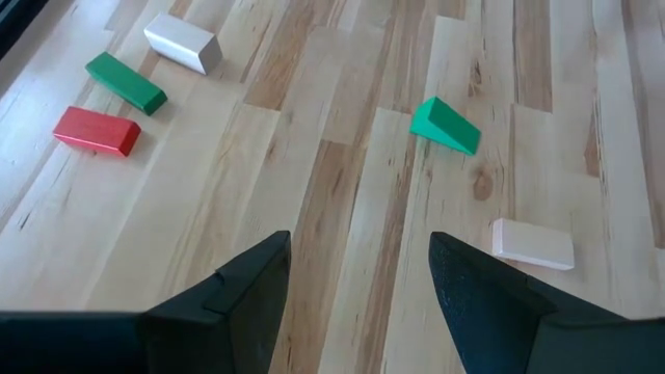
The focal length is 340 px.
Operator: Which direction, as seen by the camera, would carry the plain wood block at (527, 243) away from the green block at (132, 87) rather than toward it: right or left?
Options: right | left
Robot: right
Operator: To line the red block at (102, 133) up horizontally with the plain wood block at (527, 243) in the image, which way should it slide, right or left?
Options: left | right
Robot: right
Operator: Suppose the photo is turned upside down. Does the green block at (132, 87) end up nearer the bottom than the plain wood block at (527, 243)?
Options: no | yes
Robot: yes
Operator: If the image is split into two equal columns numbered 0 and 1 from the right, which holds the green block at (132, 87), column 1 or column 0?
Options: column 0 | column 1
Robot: column 1
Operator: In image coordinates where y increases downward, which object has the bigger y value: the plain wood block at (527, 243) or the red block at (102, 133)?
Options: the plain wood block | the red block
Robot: the plain wood block
